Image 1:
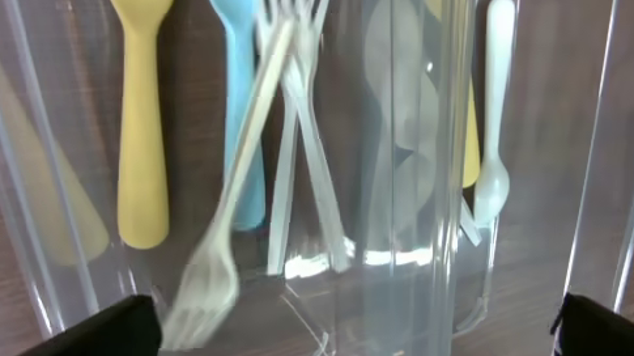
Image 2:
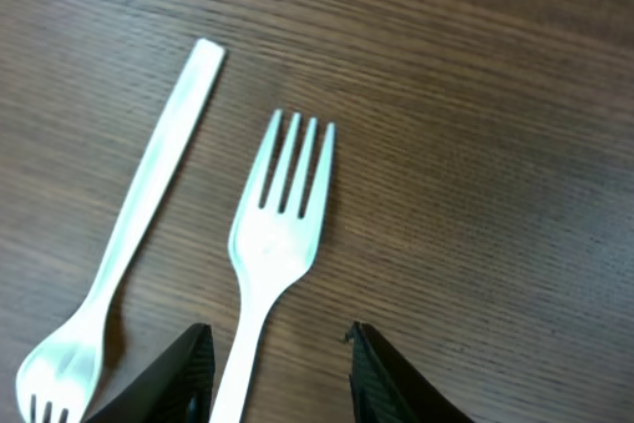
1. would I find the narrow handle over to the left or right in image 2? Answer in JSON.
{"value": "left"}
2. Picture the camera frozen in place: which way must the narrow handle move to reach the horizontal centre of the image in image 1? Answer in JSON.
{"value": "right"}
